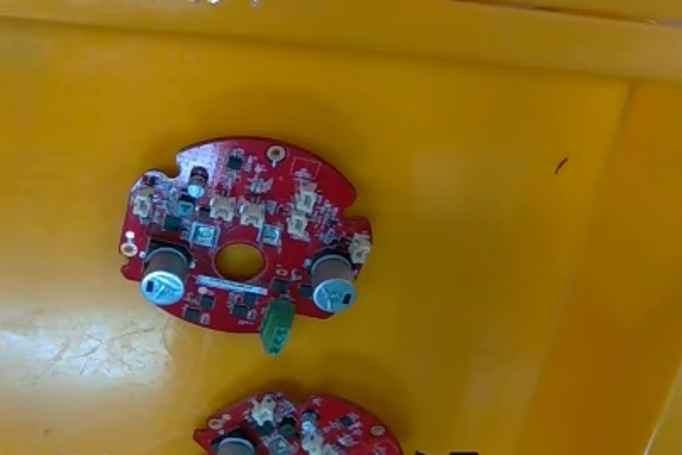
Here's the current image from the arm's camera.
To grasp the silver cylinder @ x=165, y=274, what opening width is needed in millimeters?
16 millimetres

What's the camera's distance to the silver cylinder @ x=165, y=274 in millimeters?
238 millimetres

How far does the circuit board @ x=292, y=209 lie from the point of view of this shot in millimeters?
242 millimetres

